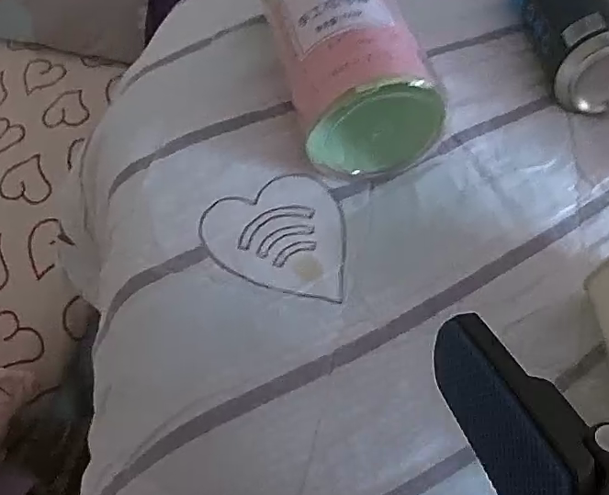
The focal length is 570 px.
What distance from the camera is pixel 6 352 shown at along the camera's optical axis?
2.073 ft

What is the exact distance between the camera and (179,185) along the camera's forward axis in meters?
0.25

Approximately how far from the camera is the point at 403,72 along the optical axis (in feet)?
0.72

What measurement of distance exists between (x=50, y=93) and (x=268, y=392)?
32.22 inches

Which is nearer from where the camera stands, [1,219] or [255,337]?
[255,337]

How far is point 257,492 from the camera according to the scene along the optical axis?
7.76 inches

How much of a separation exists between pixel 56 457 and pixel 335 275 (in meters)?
0.65

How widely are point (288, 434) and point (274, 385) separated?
0.02 m

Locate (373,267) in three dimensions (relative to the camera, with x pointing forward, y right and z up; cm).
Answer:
(23.8, 2.9, -0.9)

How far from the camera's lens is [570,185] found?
267mm

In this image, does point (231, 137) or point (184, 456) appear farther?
point (231, 137)

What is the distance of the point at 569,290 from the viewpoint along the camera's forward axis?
23.6 centimetres

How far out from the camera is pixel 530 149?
27.8cm

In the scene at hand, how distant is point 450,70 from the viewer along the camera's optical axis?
0.30 m

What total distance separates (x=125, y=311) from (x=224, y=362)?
5.2 centimetres

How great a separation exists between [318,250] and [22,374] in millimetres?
449

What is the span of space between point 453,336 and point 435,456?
4.23 inches

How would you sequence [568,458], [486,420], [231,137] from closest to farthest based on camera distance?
[568,458], [486,420], [231,137]

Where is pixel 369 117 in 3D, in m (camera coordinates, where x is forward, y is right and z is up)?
(0.230, 0.028, 0.053)

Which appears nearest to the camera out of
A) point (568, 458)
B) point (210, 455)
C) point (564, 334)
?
point (568, 458)

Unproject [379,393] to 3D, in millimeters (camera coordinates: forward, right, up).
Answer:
(211, 30, -56)

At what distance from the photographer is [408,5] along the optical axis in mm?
335

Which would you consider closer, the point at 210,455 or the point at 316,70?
the point at 210,455
